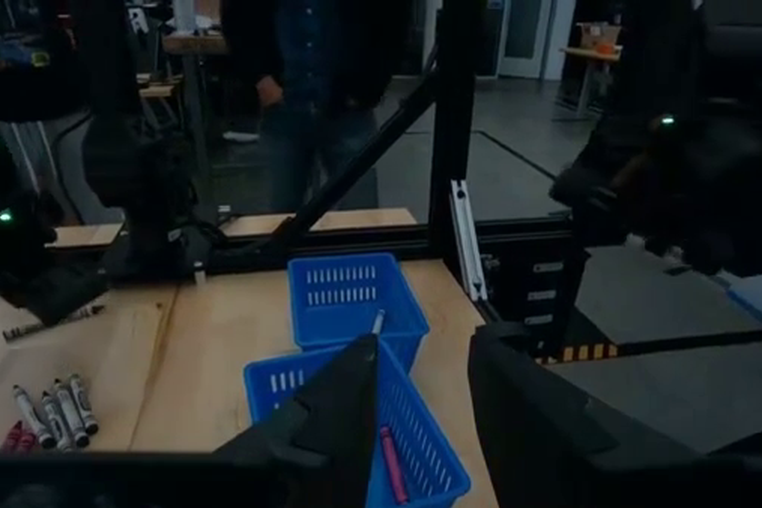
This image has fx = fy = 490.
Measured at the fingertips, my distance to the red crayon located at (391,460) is 26.7 centimetres.
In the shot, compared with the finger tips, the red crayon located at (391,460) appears lower.
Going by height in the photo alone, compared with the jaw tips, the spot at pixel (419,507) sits lower.
